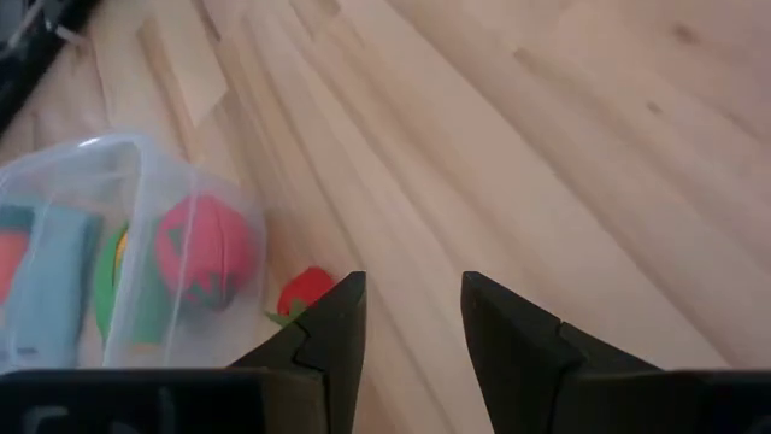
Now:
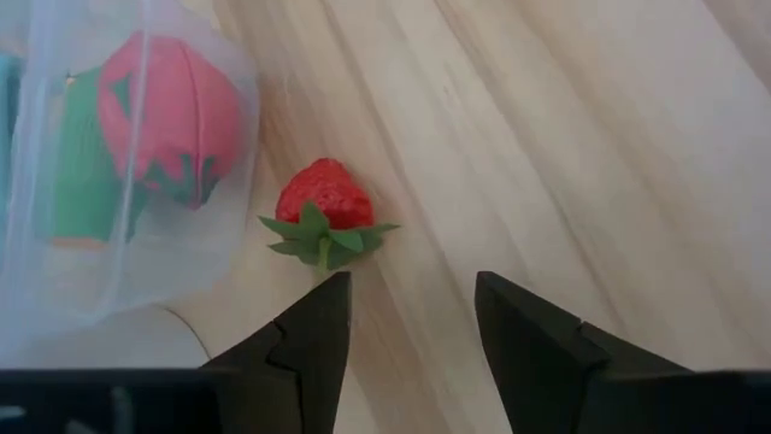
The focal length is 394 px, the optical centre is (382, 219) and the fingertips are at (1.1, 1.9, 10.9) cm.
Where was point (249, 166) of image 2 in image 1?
[260, 280]
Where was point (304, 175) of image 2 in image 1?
[297, 280]
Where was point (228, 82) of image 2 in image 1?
[243, 220]
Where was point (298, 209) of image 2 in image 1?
[291, 304]
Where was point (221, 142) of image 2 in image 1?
[238, 263]
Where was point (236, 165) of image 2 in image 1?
[250, 279]
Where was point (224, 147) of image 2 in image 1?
[241, 266]
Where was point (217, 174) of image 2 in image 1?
[236, 285]
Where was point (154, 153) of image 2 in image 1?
[194, 275]
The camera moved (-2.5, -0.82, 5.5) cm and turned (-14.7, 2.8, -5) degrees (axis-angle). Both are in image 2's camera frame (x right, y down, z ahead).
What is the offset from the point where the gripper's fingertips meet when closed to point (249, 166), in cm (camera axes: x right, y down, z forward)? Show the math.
Match in image 1: (260, 280)
Lens distortion: small
With the camera's turn undone = (260, 280) rotated by (14.7, -2.8, 5) degrees = (238, 167)
Shift in x = 238 - 249 = -11 px
Pixels from centre = 238 - 382 = -144 px
Depth = (focal length * move right - pixels from centre * move ahead) / shift = (394 * (-2.5) - (-144) * 5.5) / (-11) = (-985 - (-792)) / (-11) = -193 / (-11) = 17.5 cm
Right of the camera = (x - centre x) * depth / focal length = (249 - 382) * 17.5 / 394 = -5.9 cm
Down from the camera = (y - centre y) * depth / focal length = (166 - 219) * 17.5 / 394 = -2.4 cm
From the fingertips = (right, down, depth) - fingertips = (-5.9, -2.4, 17.5) - (1.1, 1.9, 10.9) = (-7.0, -4.3, 6.6) cm
Between the fingers? no
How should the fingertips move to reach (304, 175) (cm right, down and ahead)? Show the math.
Match in image 1: (297, 280)
Lens distortion: small
With the camera's turn undone = (297, 280) rotated by (14.7, -2.8, 5) degrees = (276, 170)
Shift in x = 276 - 304 = -28 px
Pixels from centre = 276 - 382 = -106 px
Depth = (focal length * move right - pixels from centre * move ahead) / shift = (394 * (-2.5) - (-106) * 5.5) / (-28) = (-985 - (-583)) / (-28) = -402 / (-28) = 14.4 cm
Right of the camera = (x - centre x) * depth / focal length = (304 - 382) * 14.4 / 394 = -2.9 cm
Down from the camera = (y - centre y) * depth / focal length = (175 - 219) * 14.4 / 394 = -1.6 cm
From the fingertips = (right, down, depth) - fingertips = (-2.9, -1.6, 14.4) - (1.1, 1.9, 10.9) = (-4.0, -3.5, 3.5) cm
Between the fingers? no
